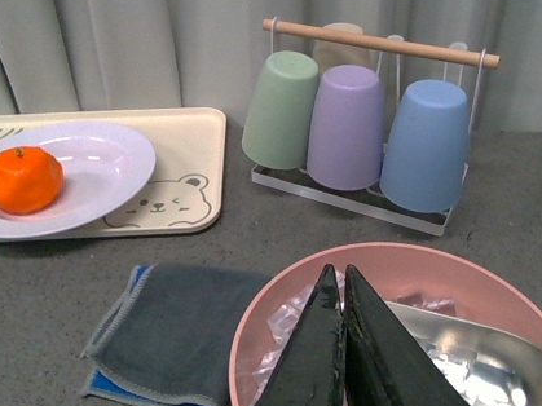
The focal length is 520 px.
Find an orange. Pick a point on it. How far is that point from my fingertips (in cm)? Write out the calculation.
Where the fingertips would meet: pixel (324, 278), depth ≈ 10.0 cm
Orange: pixel (26, 179), depth ≈ 53.7 cm
Forward = object depth − fingertip depth = 53.7 − 10.0 = 43.7 cm
Right of the fingertips ≈ -27.7 cm
Down from the fingertips ≈ -0.5 cm
Straight-line distance = √(forward² + right² + down²) = √(43.7² + (-27.7)² + (-0.5)²) = 51.7 cm
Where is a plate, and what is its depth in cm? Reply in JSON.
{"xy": [106, 157], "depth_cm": 64.9}
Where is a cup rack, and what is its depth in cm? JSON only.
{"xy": [368, 202], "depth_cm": 56.3}
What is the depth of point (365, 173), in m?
0.507
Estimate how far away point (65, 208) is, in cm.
57.5
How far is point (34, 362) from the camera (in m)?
0.410
